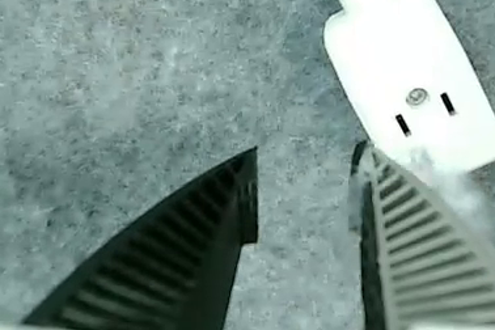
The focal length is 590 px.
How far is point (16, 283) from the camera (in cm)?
19.1
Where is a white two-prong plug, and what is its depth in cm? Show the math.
Location: (400, 60)
Endpoints: (352, 106), (462, 48)
Apparent size = √((462 − 352)² + (106 − 48)²) = 124 px
Actual size ≈ 2.8 cm
Depth = focal length × actual size / apparent size = 590 × 2.8 / 124 = 13.3 cm
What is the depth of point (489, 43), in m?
0.155
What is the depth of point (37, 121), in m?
0.172
